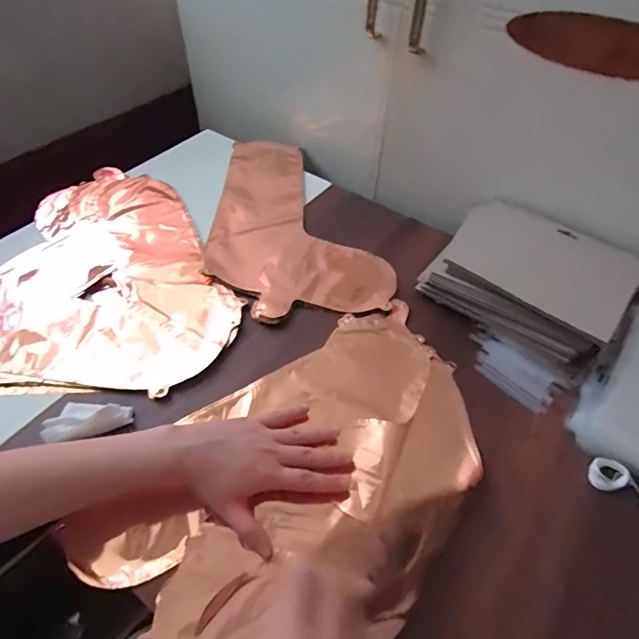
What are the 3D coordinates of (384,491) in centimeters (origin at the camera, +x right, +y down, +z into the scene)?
(6.0, 15.8, 41.1)

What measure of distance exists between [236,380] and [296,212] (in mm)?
307

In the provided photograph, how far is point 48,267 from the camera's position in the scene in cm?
57.0

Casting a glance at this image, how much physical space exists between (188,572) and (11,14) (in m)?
0.924

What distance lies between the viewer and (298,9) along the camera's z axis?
949 mm

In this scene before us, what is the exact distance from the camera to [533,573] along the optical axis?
37.8 cm

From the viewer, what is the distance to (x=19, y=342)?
49.9 cm

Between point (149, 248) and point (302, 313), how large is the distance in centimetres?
24.4

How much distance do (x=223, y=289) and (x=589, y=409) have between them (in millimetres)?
439

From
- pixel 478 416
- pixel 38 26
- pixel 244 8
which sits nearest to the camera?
pixel 478 416

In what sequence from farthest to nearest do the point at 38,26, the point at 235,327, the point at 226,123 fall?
the point at 226,123, the point at 38,26, the point at 235,327

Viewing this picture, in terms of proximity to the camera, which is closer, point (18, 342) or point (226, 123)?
point (18, 342)

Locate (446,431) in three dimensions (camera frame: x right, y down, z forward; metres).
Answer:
(0.131, 0.115, 0.458)

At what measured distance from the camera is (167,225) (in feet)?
2.128

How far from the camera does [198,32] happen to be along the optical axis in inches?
36.92

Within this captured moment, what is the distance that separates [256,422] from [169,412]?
98 millimetres

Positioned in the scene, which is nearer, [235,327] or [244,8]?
[235,327]

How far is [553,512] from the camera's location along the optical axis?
0.411m

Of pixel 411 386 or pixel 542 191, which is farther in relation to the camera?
pixel 542 191

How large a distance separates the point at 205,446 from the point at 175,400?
10.1cm

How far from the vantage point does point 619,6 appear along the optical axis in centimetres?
80.2

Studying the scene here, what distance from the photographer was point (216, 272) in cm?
57.8

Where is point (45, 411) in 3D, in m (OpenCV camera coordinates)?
(-0.281, 0.094, 0.456)
